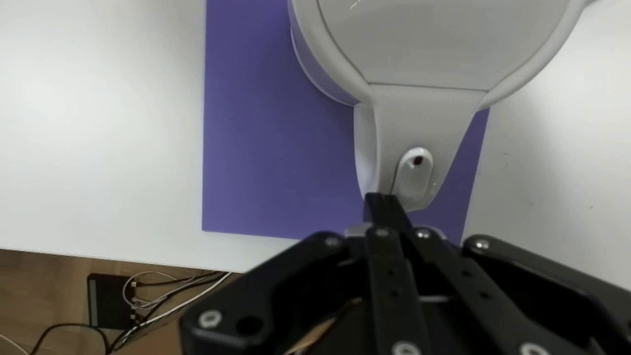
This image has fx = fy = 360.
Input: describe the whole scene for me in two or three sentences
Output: a white table fills most of the view, with a purple sheet lying on it and a rounded pale grey plastic object on top. black gripper parts with metal screws come in from the bottom. past the table edge at the lower left there's a brown floor with some black and white cables and a dark box.
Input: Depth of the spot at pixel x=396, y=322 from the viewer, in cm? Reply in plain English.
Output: I'd estimate 7.6 centimeters.
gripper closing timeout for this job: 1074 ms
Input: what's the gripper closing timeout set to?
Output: 1074 ms
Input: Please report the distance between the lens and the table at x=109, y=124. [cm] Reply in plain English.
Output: It's 32.7 centimeters away.
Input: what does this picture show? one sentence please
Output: a black gripper reaches toward the handle of a pale grey, rounded plastic appliance sitting on a purple sheet on a white table.
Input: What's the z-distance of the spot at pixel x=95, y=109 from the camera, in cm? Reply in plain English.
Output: Approximately 32.3 centimeters.
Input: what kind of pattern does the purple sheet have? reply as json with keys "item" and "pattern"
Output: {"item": "purple sheet", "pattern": "plain"}
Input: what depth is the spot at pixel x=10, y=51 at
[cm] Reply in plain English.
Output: Close to 31.0 centimeters.
